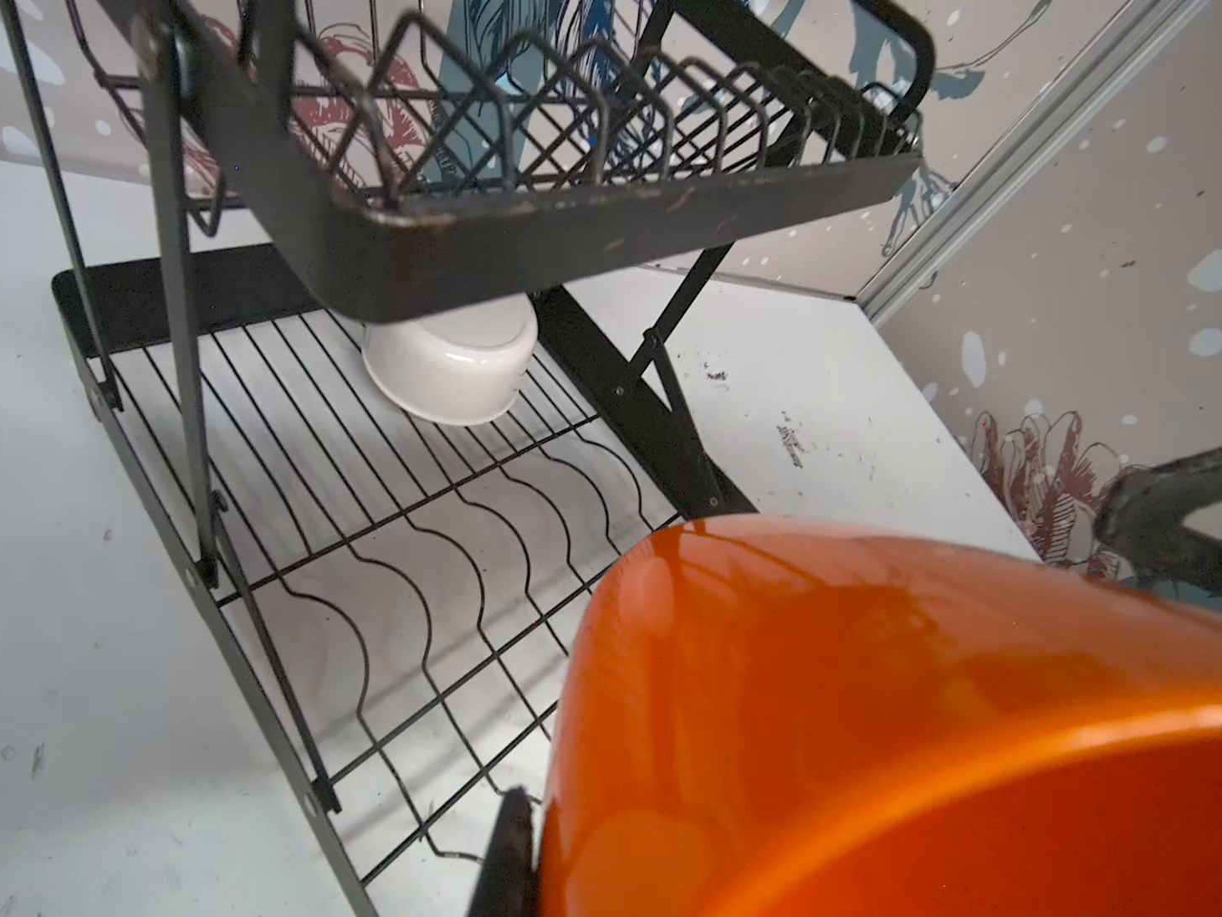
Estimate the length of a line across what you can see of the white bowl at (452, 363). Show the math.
Actual size ≈ 9.7 cm
Edge pixels: (375, 384), (531, 352)
Size in pixels = sqrt((531 - 375)^2 + (384 - 352)^2) = 159 px
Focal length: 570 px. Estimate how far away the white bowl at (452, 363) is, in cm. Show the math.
Distance = focal length * actual size / size in pixels = 570 * 9.7 / 159 = 34.8 cm
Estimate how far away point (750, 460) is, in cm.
49.9
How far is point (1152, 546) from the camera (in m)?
0.12
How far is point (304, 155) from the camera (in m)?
0.07
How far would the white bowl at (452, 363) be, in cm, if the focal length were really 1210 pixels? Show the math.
Distance = focal length * actual size / size in pixels = 1210 * 9.7 / 159 = 73.8 cm
